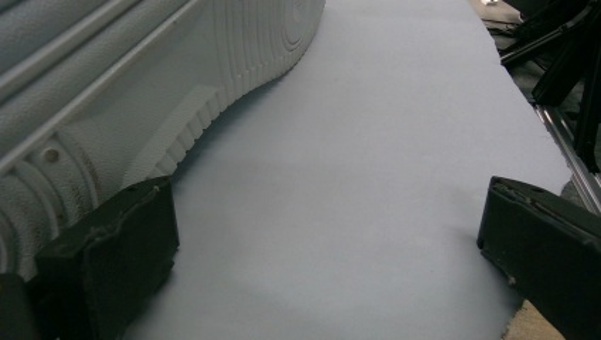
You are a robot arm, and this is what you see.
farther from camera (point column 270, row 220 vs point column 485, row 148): point column 485, row 148
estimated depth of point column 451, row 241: 9.8cm
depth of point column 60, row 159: 6.5cm
